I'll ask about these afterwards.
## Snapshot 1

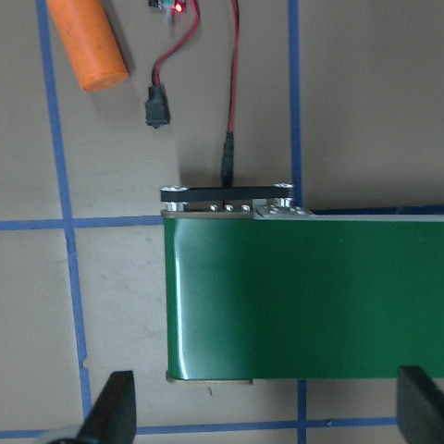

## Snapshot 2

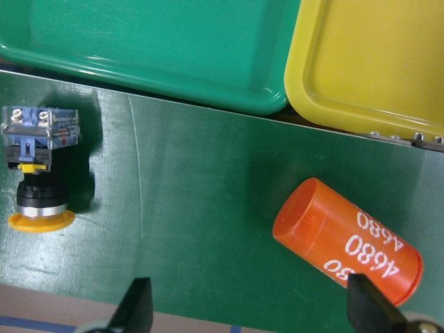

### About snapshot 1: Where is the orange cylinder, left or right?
left

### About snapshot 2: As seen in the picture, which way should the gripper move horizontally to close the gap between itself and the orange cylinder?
right

